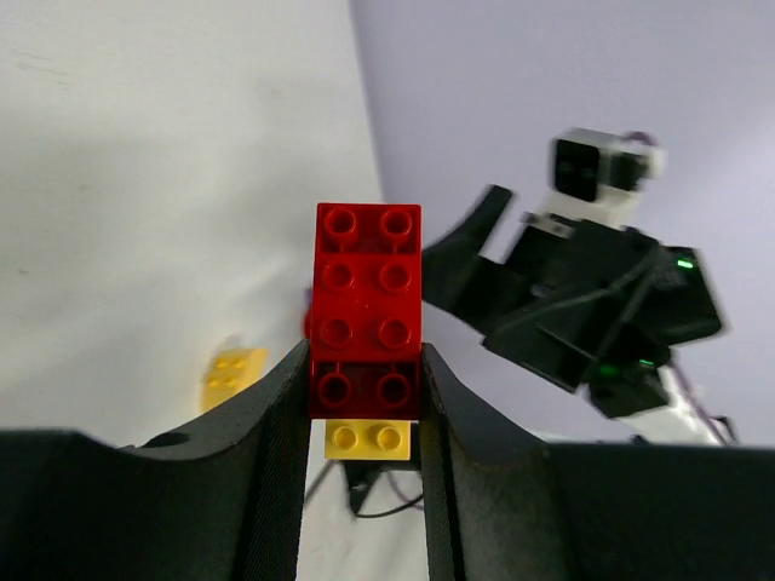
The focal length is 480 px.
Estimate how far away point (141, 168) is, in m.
0.317
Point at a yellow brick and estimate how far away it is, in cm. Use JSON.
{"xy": [351, 438], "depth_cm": 14.3}
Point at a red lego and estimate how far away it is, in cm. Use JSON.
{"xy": [367, 287], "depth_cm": 13.5}
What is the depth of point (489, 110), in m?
0.728
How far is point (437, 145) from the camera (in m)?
0.764
